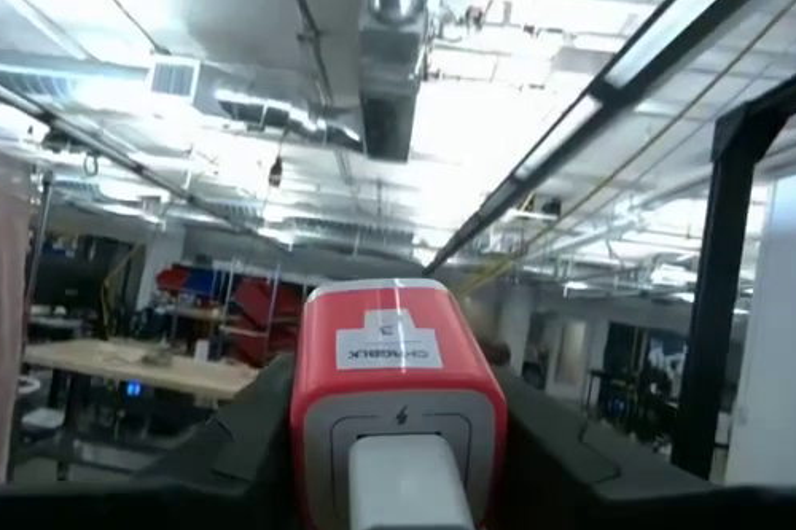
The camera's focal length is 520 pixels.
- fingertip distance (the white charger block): 5 cm
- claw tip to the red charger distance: 4 cm
